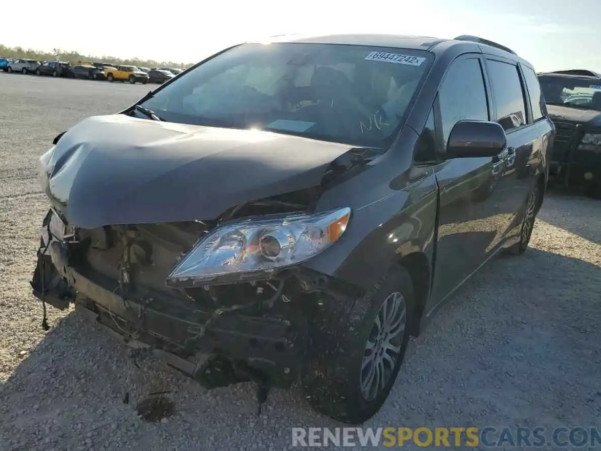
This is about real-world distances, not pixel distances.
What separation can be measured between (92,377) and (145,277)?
90 centimetres

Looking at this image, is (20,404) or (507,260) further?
(507,260)

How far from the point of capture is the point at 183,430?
8.39 ft

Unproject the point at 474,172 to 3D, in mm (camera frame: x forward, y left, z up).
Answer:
(3355, -1095, 332)

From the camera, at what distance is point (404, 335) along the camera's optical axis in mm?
2897

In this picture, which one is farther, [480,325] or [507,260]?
[507,260]

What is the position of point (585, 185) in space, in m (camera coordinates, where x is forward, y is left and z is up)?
(8.86, -4.74, 0.66)

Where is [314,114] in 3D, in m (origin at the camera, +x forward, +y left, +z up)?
(2.98, -0.08, 0.62)

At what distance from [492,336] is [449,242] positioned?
1.08m

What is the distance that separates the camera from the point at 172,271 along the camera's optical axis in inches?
83.2

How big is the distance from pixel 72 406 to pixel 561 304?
3.80 metres

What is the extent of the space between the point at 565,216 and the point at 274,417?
6353 mm

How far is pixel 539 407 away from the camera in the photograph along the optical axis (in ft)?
9.97

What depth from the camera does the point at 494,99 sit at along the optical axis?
3897 millimetres

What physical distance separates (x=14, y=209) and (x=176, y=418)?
155 inches

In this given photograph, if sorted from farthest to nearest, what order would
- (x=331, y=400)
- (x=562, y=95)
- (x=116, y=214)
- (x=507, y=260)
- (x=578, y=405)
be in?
(x=562, y=95) > (x=507, y=260) > (x=578, y=405) > (x=331, y=400) > (x=116, y=214)

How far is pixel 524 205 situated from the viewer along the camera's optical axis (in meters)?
4.90

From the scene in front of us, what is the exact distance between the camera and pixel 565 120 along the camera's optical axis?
8720 millimetres

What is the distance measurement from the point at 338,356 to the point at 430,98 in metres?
1.50

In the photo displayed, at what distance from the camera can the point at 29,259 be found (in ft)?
14.2

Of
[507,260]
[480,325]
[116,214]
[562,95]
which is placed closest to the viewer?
[116,214]

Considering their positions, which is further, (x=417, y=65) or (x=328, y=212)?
(x=417, y=65)

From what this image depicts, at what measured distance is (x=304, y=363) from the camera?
7.26 ft
